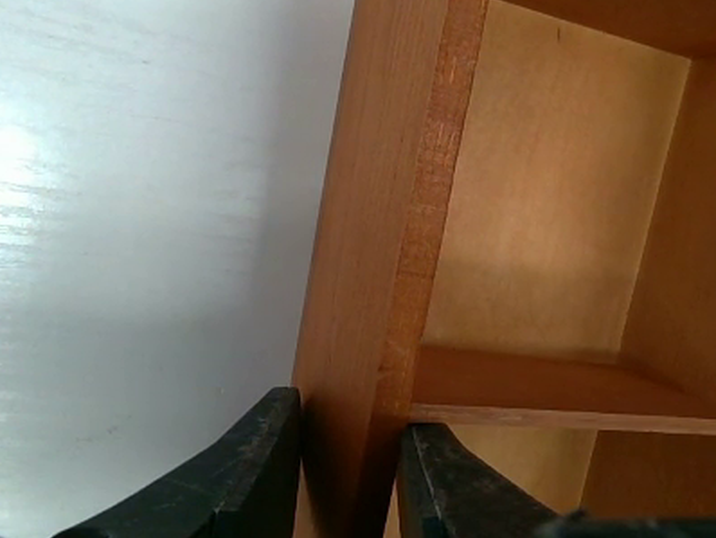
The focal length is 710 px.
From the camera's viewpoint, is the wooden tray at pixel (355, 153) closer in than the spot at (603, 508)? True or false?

true

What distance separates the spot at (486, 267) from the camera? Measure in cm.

Approximately 16.5 cm.

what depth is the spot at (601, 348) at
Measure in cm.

It's roughly 17.8 cm from the lens.

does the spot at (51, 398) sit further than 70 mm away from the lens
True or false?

true

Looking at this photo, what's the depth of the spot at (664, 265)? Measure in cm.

16.9 cm, roughly.

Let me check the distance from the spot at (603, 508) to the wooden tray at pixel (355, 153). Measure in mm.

Somewhere around 113 mm.

